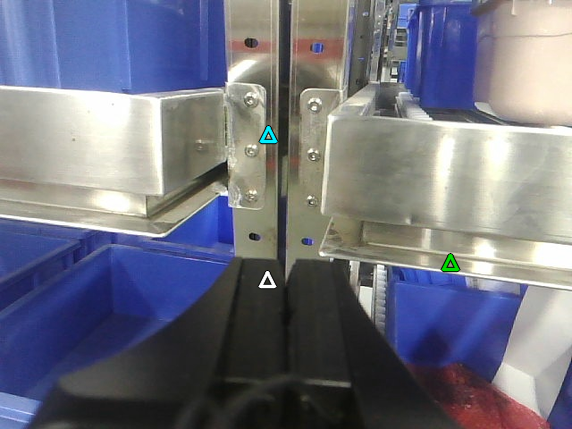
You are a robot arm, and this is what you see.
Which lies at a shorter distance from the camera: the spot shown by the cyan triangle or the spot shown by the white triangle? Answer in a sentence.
Between the spot shown by the cyan triangle and the spot shown by the white triangle, the lens is nearest to the spot shown by the white triangle.
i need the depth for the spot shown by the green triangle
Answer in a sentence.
By my estimate, the spot shown by the green triangle is 30.9cm from the camera.
